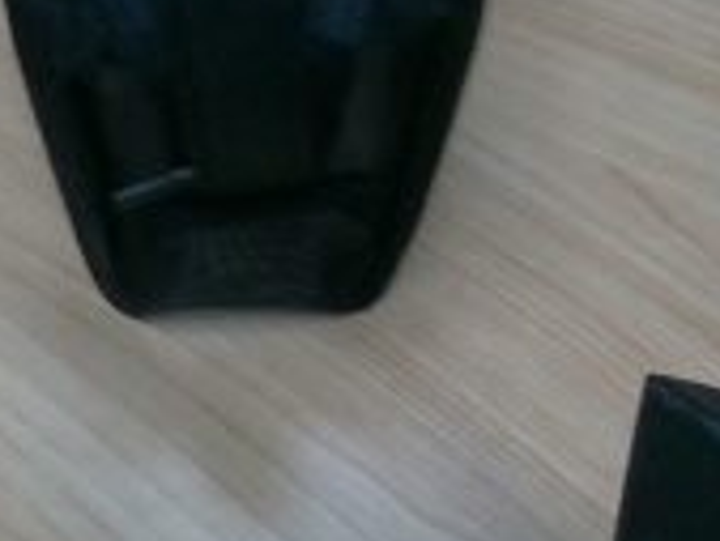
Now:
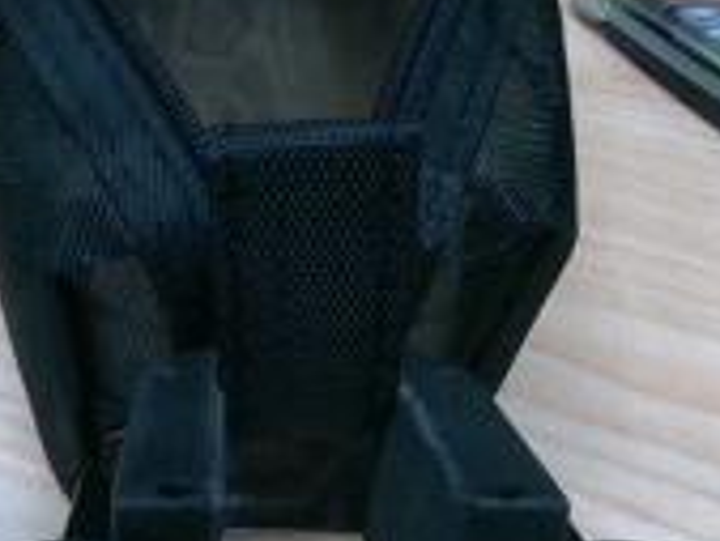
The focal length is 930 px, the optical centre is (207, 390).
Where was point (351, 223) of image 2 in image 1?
moved
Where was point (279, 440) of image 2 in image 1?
on the gripper
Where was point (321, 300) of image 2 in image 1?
moved
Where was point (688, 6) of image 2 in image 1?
out of view
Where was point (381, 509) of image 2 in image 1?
on the gripper
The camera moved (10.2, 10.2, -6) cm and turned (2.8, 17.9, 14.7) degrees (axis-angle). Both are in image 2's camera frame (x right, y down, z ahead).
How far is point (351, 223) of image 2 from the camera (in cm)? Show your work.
Same point in image 1: it moved, so can't triangulate
Estimated depth: about 8.4 cm
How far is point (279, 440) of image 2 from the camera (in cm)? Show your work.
Same point in image 1: it moves with the camera, so can't triangulate
Estimated depth: about 9.6 cm
